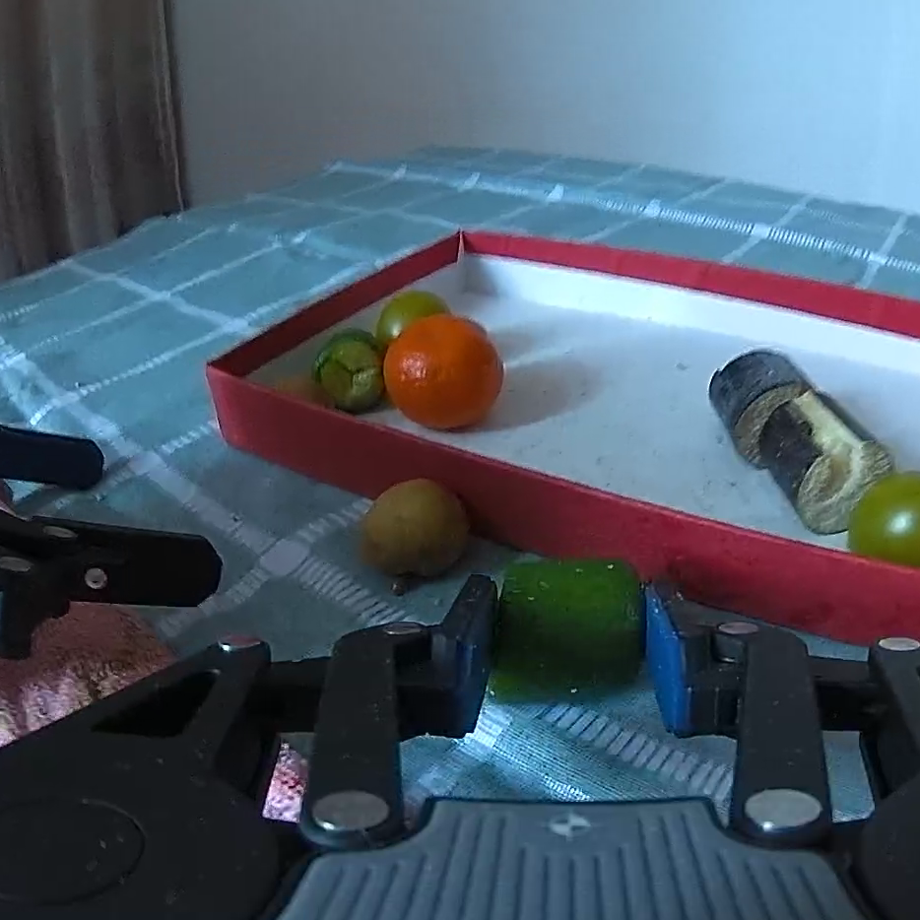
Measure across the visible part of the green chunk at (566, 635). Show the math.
True span ≈ 2.8 cm
Opposite edges: (566, 560), (566, 699)
Apparent span = 699 − 560 = 139 px
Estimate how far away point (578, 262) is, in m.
0.370
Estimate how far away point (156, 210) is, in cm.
110.0
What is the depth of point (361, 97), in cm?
98.7
